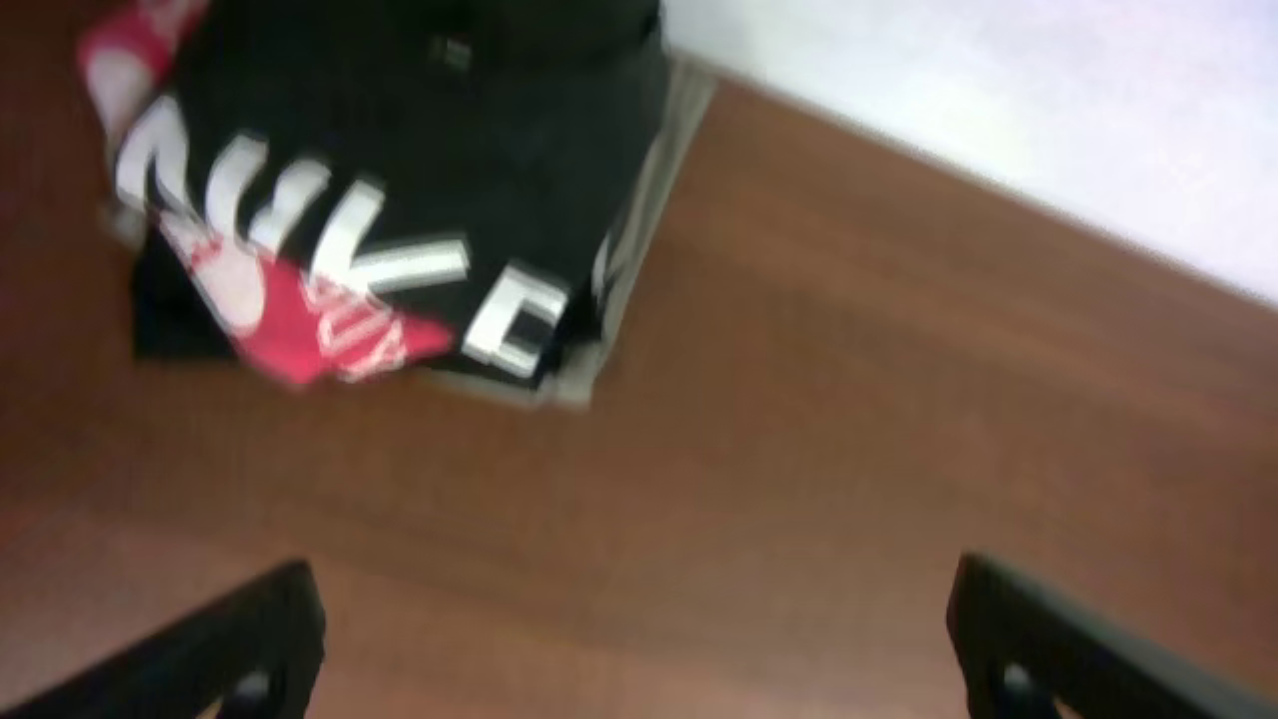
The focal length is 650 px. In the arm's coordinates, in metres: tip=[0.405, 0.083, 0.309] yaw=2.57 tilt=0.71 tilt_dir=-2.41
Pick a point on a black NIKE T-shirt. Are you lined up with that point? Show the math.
Black NIKE T-shirt: pixel (500, 120)
Where the gripper would land if lowered straight down: (523, 524)
Offset right in the image ≈ -0.028 m
Offset up in the image ≈ 0.185 m
Image right, in the arm's axes = (cos(yaw), sin(yaw)) = (cos(2.57), sin(2.57)) = (-0.841, 0.541)
Image up, in the arm's axes = (-sin(yaw), cos(yaw)) = (-0.541, -0.841)
Move = offset right × image right + offset up × image up = -0.028 × (-0.841, 0.541) + 0.185 × (-0.541, -0.841) = (-0.077, -0.171) m
Target = tip + move = (0.405, 0.083) + (-0.077, -0.171) = (0.328, -0.088) m
Length of the move = √((-0.077)² + (-0.171)²) = 0.188 m
Lined up (within 0.02 m)? 0.188 ≥ 0.02, so no
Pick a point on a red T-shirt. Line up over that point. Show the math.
Red T-shirt: pixel (300, 330)
Where the gripper would land if lowered straight down: (523, 524)
Offset right in the image ≈ -0.118 m
Offset up in the image ≈ 0.095 m
Image right, in the arm's axes = (cos(yaw), sin(yaw)) = (cos(2.57), sin(2.57)) = (-0.841, 0.541)
Image up, in the arm's axes = (-sin(yaw), cos(yaw)) = (-0.541, -0.841)
Move = offset right × image right + offset up × image up = -0.118 × (-0.841, 0.541) + 0.095 × (-0.541, -0.841) = (0.048, -0.144) m
Target = tip + move = (0.405, 0.083) + (0.048, -0.144) = (0.453, -0.061) m
Length of the move = √(0.048² + (-0.144)²) = 0.152 m
Lined up to begin with (within 0.02 m)? 0.152 ≥ 0.02, so no
